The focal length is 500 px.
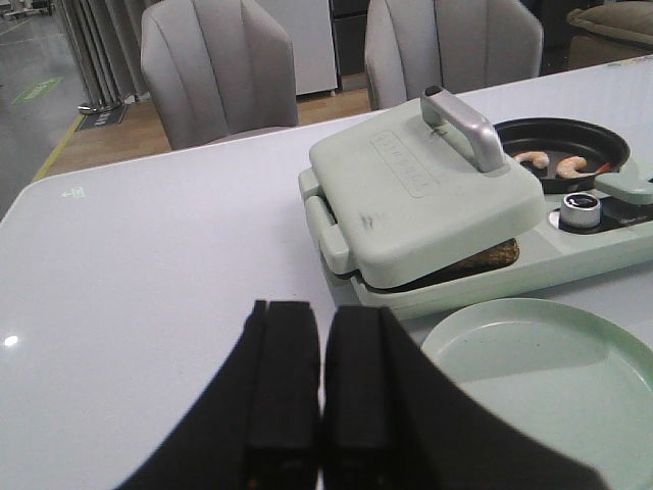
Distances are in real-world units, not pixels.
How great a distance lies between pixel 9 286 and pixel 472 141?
0.554m

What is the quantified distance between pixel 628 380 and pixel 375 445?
384 millimetres

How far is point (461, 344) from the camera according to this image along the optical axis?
1.407 feet

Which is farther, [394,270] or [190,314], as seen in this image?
[190,314]

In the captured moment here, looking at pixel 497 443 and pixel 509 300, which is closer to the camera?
pixel 497 443

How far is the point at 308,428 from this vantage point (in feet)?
0.250

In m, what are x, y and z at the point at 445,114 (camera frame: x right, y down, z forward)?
(0.110, -0.100, 0.469)

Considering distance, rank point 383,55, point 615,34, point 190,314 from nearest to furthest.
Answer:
point 190,314 < point 383,55 < point 615,34

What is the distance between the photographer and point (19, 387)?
1.512 feet

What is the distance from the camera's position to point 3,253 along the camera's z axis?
67.2cm

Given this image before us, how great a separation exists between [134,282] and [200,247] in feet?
0.286

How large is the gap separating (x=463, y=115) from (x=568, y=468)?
0.417 metres

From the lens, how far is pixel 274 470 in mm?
74

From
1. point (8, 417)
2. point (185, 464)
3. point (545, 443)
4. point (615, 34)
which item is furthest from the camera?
point (615, 34)

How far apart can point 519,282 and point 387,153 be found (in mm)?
180

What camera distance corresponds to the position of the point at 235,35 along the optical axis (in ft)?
5.363

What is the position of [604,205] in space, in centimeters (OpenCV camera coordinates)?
(26.1, -1.6, 47.6)

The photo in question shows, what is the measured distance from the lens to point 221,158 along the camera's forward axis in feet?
2.792

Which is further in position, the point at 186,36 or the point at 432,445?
the point at 186,36

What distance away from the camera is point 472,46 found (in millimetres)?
1369

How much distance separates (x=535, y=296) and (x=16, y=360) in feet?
1.649

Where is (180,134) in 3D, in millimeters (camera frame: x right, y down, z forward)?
(-470, -281, 1603)

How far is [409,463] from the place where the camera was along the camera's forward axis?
71mm
